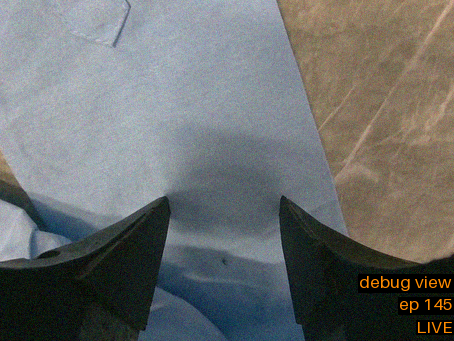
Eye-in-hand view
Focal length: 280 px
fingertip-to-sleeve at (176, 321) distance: 8 cm.
